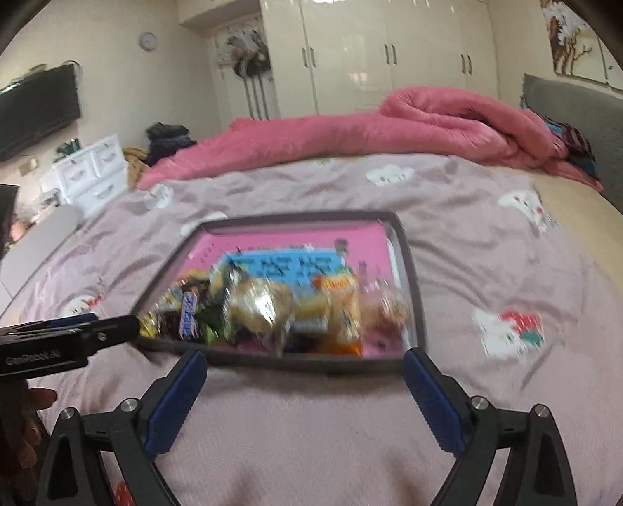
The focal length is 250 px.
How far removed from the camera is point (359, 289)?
22.6 cm

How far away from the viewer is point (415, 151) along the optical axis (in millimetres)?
670

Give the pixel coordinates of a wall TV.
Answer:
(33, 110)

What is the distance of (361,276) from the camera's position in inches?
10.91

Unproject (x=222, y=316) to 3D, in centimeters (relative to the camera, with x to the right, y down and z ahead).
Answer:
(-7.8, 5.5, 20.7)

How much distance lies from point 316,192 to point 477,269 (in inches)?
11.75

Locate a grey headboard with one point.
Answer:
(590, 114)

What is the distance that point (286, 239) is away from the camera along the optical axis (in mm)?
356

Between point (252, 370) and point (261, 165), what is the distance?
64.1cm

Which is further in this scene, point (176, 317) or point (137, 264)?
point (137, 264)

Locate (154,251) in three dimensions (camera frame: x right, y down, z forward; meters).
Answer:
(-0.261, -0.008, 0.363)

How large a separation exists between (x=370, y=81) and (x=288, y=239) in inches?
97.76

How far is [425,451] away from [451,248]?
23.1 centimetres

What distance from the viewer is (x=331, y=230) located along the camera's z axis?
35.8 cm

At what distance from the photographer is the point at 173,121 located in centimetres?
211.3

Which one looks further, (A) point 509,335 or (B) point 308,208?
(B) point 308,208

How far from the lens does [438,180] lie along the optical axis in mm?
440

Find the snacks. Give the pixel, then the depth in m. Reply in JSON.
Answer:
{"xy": [260, 308], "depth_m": 0.185}

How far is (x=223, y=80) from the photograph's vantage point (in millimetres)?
2669

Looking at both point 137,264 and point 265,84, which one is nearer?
point 137,264
